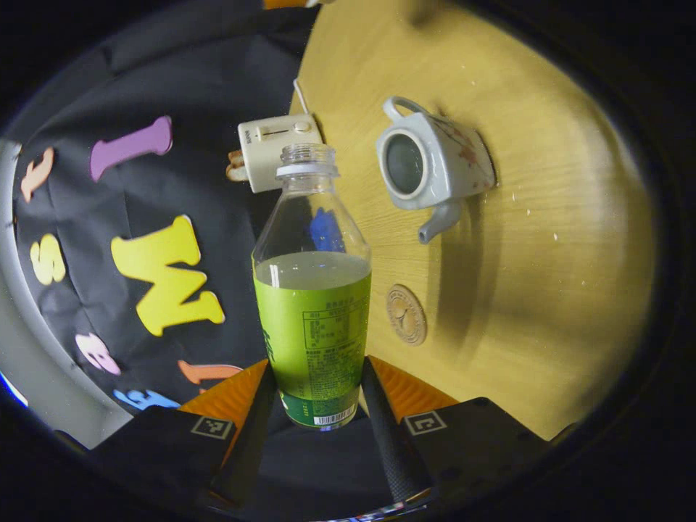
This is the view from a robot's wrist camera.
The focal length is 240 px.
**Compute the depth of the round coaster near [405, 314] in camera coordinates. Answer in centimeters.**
approximately 30.7cm

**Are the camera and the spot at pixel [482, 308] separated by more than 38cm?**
no

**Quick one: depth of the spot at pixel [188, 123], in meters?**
approximately 0.444m

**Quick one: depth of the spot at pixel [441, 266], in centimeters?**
approximately 21.9cm

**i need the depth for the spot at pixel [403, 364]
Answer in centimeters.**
approximately 34.6cm

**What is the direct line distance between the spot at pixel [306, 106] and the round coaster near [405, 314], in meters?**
approximately 0.501m

